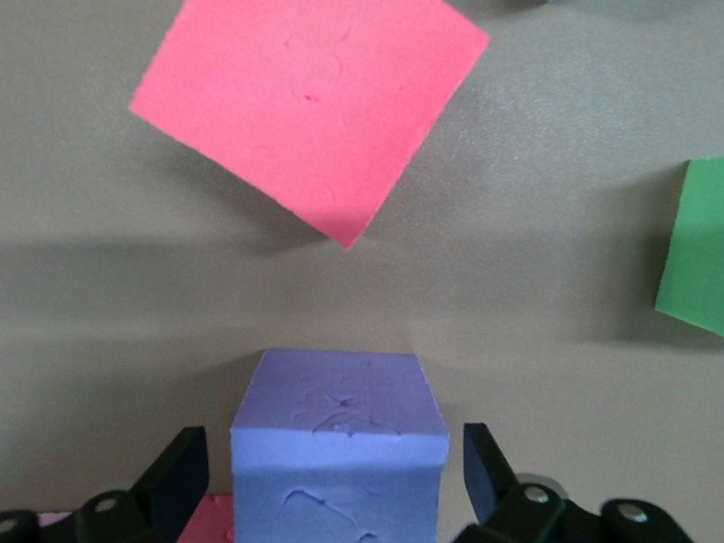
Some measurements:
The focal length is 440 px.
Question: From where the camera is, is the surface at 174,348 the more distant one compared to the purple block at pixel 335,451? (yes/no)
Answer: Yes.

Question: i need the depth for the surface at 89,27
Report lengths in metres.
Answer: 0.149 metres.

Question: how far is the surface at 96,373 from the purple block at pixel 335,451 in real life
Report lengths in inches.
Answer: 4.4 inches.

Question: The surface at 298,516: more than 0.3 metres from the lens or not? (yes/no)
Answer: No.

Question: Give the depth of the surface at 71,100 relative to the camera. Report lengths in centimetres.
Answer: 15.3 centimetres.

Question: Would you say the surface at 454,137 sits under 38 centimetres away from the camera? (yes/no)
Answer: Yes.

